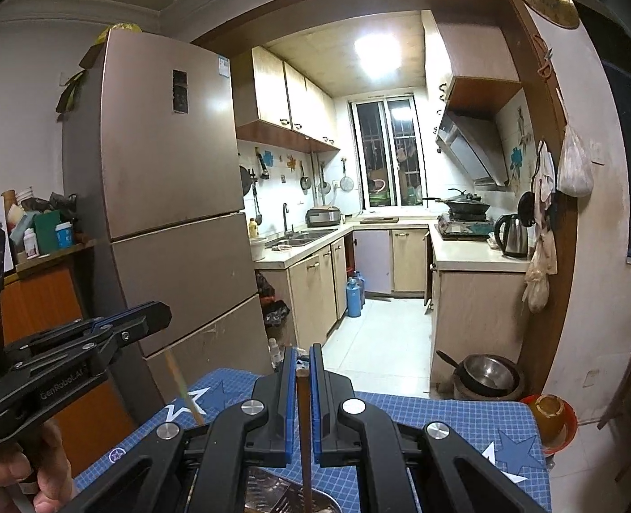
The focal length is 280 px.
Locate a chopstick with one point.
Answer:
[304,441]

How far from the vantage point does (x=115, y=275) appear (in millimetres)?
602

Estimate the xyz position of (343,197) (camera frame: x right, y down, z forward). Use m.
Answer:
(0.333, -0.693, 3.168)

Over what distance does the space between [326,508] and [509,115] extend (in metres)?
1.852

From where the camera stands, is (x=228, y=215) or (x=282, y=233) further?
(x=282, y=233)

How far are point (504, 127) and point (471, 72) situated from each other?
0.610 metres

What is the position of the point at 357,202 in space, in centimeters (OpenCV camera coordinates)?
(48.6, -63.3, 314.9)

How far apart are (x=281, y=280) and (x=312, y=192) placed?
6.007 feet

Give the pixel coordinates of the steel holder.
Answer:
(329, 510)

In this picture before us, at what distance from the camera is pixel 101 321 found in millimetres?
135

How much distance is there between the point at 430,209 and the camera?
292.8 cm

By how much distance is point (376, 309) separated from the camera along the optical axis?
2.600 metres

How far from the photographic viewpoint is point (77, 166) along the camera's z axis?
0.656 meters

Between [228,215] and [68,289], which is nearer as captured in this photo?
[68,289]

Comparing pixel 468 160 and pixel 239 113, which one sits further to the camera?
pixel 468 160

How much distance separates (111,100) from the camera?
1.691ft

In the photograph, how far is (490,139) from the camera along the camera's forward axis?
4.729 ft

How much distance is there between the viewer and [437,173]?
277.4cm

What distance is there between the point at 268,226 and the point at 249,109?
1.028 meters
